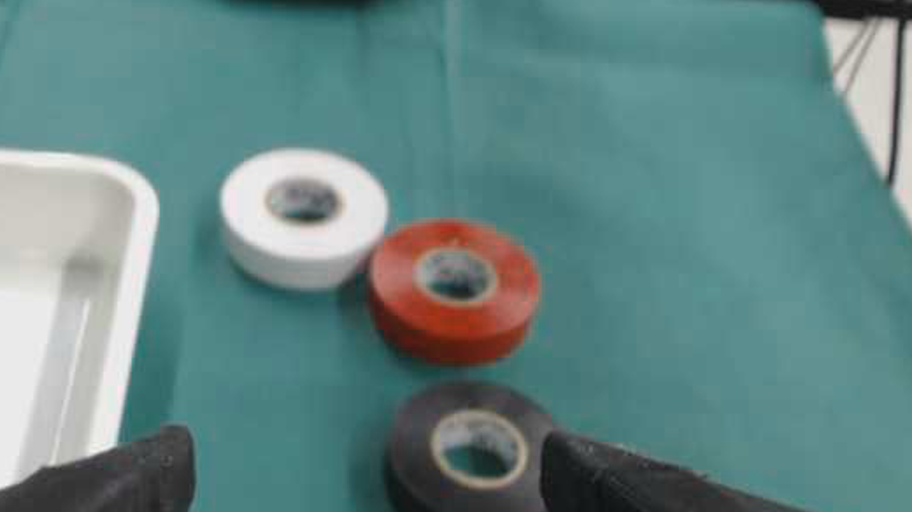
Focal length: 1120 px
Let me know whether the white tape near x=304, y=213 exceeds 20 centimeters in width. no
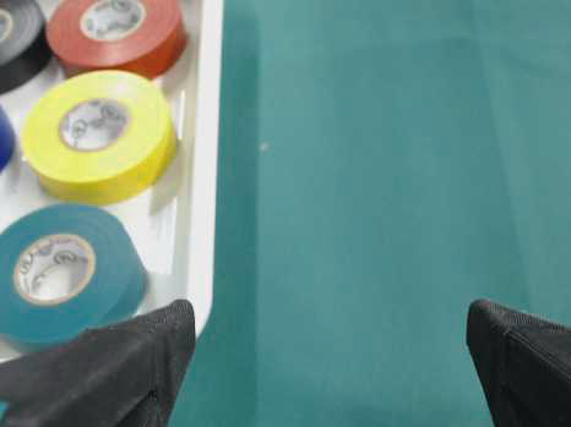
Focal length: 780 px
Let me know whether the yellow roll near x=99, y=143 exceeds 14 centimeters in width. no
